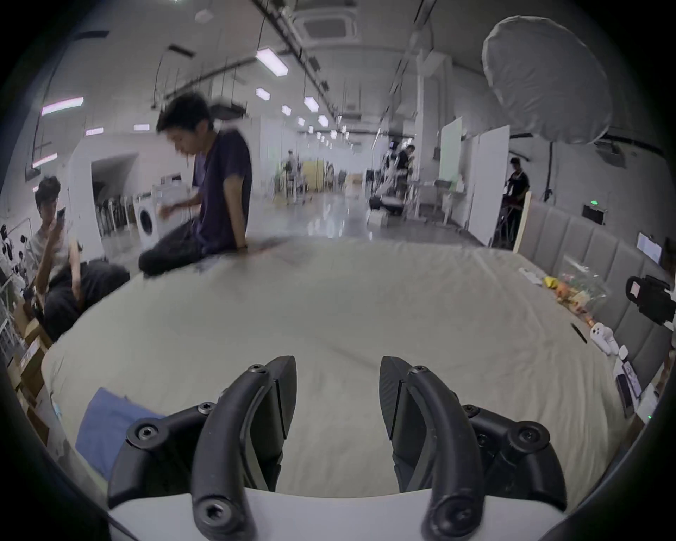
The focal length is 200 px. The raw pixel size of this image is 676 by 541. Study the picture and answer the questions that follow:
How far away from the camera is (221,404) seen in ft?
0.171

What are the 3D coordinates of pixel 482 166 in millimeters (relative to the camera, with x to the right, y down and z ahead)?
(2259, -1639, 2321)

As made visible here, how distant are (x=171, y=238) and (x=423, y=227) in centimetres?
339.2

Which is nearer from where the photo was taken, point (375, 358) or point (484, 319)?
point (375, 358)

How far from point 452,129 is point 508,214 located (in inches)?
77.86

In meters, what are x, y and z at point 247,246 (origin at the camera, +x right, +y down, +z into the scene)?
(-0.420, -0.117, 0.867)

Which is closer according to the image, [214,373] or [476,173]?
[214,373]

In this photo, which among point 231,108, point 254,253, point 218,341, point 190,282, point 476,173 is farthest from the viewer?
point 231,108

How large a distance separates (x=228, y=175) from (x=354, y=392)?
0.772 meters

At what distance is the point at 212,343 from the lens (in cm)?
35.0

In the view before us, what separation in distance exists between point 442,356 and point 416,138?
6.219m

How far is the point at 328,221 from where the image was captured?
3440 millimetres

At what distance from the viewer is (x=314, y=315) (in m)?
0.457

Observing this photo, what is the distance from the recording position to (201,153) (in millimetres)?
569

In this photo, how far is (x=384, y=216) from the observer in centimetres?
305.2

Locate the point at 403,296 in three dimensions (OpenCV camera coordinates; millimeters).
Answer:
(181, 69, 533)

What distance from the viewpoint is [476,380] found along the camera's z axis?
27.9 centimetres

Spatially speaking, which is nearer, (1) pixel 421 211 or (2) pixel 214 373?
(2) pixel 214 373

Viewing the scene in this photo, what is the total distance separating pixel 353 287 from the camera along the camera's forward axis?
0.569 meters

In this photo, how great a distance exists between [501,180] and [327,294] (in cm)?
281.3

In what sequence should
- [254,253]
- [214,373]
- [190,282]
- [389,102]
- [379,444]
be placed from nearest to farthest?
1. [379,444]
2. [214,373]
3. [190,282]
4. [254,253]
5. [389,102]

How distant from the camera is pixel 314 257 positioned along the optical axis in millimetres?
757

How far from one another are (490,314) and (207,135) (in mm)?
1110
